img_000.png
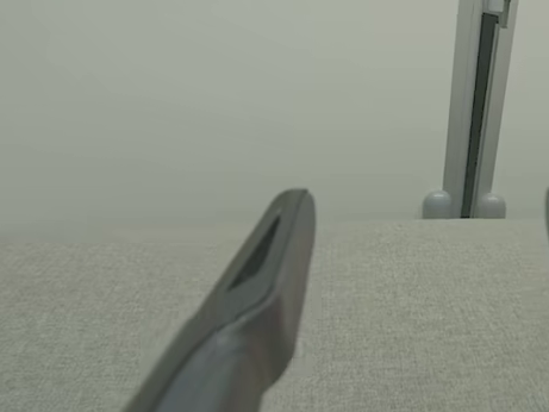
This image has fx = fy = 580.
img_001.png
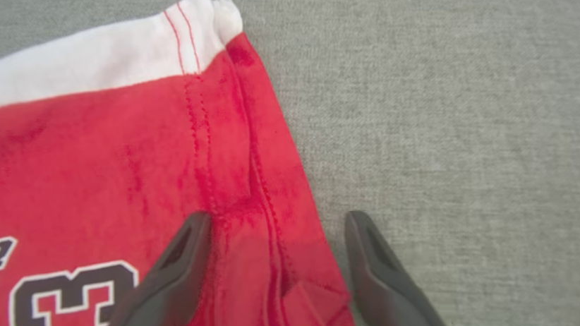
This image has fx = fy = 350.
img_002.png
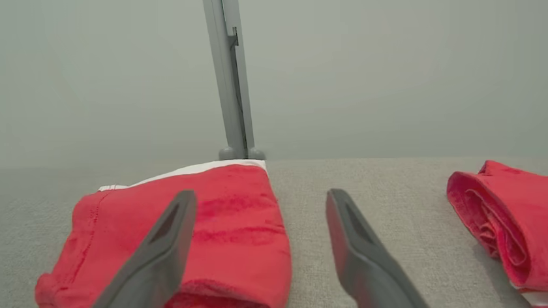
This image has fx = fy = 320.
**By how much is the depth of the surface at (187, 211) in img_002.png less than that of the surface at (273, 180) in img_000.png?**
712 millimeters

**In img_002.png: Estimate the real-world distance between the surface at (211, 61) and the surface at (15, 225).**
Roughly 489 millimeters

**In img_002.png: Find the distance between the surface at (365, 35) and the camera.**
Roughly 632 millimeters

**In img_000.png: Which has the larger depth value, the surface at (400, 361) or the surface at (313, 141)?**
The surface at (313, 141)

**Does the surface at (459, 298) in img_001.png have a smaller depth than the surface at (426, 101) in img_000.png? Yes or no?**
Yes

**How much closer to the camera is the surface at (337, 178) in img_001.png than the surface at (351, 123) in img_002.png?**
609 millimeters

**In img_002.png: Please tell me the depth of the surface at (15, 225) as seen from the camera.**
Roughly 316 millimeters

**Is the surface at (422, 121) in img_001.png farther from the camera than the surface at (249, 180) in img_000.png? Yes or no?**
No

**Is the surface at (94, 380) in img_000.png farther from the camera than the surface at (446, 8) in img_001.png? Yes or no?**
Yes

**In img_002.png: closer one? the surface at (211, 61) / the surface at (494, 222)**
The surface at (494, 222)

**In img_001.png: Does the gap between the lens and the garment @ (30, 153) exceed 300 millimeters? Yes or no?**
No

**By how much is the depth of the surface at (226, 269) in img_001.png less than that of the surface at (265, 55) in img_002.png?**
578 millimeters

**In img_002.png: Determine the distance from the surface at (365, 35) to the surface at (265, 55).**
Roughly 197 millimeters

